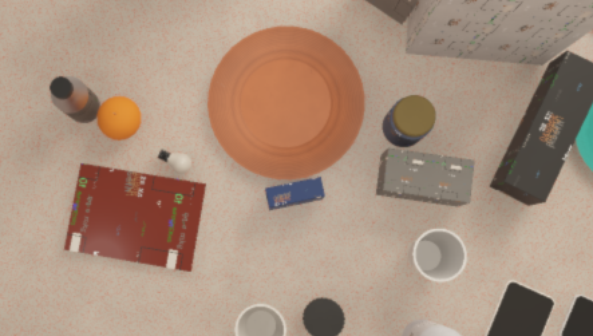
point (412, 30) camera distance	116.5 cm
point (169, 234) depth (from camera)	116.4 cm
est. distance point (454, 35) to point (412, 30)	7.7 cm
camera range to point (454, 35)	110.7 cm
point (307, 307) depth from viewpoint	114.3 cm
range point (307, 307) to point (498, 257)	28.9 cm
